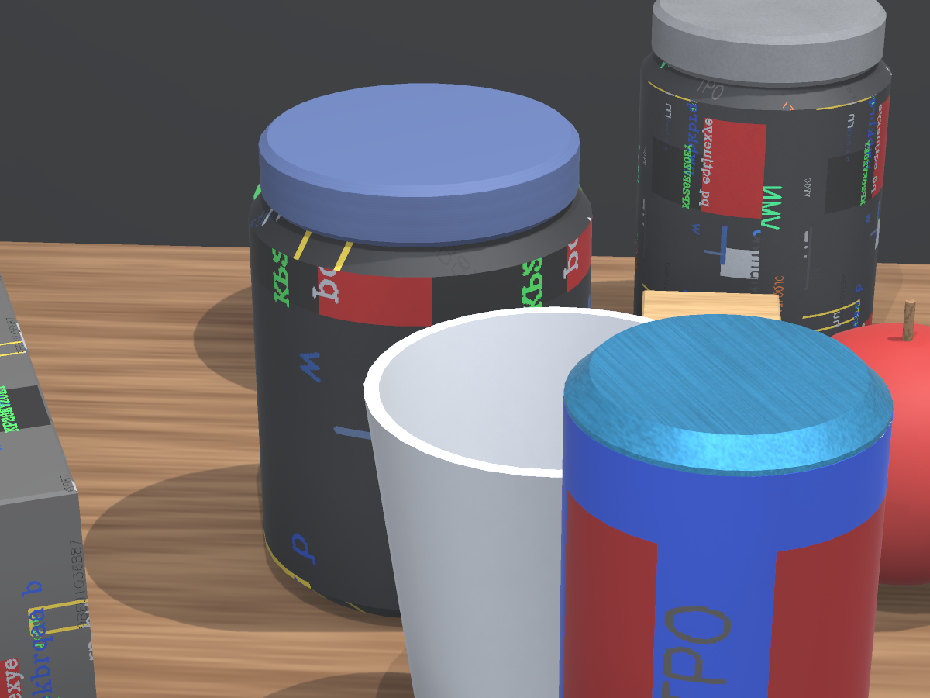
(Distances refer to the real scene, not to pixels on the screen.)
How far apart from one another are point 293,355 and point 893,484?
0.472 ft

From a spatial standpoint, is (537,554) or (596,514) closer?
(596,514)

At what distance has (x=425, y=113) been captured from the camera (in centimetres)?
53.3

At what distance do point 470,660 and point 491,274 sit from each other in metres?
0.10

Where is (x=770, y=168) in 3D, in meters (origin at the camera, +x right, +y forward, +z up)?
(0.086, 0.621, 0.051)

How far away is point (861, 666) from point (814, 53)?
11.20 inches

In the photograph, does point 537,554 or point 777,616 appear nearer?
point 777,616

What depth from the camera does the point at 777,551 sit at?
33.9cm

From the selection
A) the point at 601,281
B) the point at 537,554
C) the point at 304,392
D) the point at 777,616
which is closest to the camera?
the point at 777,616

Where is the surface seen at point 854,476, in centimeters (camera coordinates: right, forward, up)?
(6.0, 34.0, -2.0)

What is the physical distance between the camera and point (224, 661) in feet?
1.71

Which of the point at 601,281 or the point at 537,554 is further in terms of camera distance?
the point at 601,281

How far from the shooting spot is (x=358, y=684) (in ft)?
1.68

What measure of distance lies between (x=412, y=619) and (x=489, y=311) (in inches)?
3.31

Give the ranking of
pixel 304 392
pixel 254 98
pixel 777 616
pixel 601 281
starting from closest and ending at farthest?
pixel 777 616 < pixel 304 392 < pixel 601 281 < pixel 254 98

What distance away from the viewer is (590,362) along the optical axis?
0.36m

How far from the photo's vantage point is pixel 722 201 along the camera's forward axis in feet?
2.06

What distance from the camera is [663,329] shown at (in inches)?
14.53

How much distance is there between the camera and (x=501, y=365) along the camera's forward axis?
477 millimetres

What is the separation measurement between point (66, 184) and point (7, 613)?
1.971 ft

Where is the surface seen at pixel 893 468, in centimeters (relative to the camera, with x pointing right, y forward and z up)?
(10.0, 51.6, -2.8)

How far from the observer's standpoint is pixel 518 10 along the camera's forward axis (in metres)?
1.01
